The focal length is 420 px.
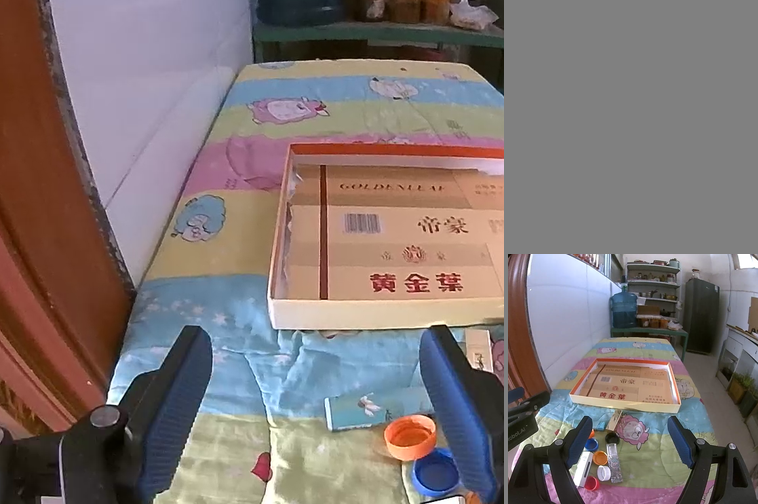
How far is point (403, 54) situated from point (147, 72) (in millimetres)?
1572

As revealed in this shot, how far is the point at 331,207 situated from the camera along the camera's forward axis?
0.40 meters

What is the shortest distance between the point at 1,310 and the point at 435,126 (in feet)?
1.82

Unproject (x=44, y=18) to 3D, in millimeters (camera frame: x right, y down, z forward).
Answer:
(-133, -136, 202)

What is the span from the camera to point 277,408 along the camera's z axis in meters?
0.25

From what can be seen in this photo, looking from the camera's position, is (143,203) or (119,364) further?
(143,203)

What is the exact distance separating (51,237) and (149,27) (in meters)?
0.24

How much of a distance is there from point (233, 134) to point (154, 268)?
262 mm

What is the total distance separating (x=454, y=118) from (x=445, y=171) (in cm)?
17.3

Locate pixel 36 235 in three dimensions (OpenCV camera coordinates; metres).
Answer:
(-0.134, -0.008, 0.234)

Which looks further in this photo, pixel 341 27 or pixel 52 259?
pixel 341 27

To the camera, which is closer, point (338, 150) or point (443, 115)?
point (338, 150)

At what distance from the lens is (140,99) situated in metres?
0.37

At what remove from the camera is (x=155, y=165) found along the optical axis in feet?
1.34

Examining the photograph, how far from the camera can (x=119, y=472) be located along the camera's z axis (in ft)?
0.22

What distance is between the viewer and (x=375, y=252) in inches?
13.61

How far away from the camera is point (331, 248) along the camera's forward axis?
0.36m

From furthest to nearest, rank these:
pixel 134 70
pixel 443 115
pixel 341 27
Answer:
pixel 341 27, pixel 443 115, pixel 134 70

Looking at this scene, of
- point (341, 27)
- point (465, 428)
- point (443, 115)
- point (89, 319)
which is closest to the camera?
point (465, 428)

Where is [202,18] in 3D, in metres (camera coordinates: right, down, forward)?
(-0.085, -0.346, 0.554)

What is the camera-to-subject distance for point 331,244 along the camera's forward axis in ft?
1.18

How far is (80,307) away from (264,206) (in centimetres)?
21.2

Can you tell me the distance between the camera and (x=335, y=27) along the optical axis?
101.8 cm
